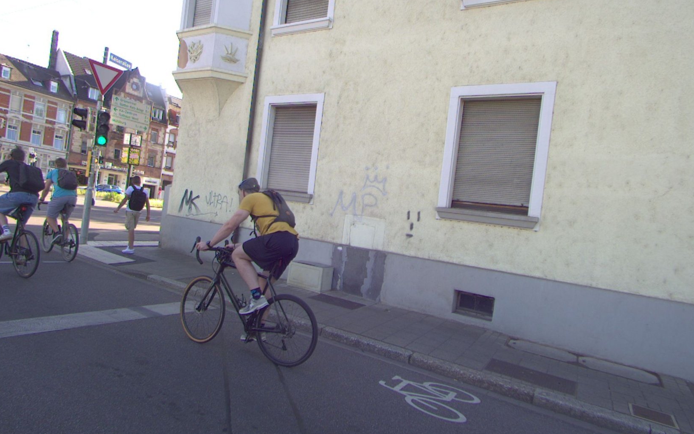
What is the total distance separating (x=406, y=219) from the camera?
7.16m

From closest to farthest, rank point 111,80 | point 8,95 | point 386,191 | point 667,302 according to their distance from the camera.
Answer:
point 667,302 < point 386,191 < point 111,80 < point 8,95

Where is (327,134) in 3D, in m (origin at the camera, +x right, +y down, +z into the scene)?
(-0.39, -1.53, 8.04)

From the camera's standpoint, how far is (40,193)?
617 centimetres

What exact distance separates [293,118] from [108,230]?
30.8 feet

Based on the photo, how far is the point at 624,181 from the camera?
566cm

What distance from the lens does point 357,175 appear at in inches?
303

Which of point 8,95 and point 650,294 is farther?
point 8,95

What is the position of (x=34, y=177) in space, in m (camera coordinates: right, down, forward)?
(-4.64, -0.57, 6.11)

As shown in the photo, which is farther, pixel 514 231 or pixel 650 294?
pixel 514 231

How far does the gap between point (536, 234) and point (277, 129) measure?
541cm

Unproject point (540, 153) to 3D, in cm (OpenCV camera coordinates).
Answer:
(282, -89, 617)

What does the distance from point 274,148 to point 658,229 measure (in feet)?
22.0

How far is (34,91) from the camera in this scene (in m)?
49.2

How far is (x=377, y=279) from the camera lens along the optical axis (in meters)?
7.28

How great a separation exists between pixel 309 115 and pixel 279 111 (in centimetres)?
80

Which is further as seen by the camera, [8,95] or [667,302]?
[8,95]

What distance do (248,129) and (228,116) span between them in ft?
2.32

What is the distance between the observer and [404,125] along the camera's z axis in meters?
7.23

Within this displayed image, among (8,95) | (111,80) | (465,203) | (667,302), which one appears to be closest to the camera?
(667,302)

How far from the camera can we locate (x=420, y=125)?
280 inches

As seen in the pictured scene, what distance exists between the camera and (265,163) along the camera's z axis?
885 cm

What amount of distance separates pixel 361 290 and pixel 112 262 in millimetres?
5088
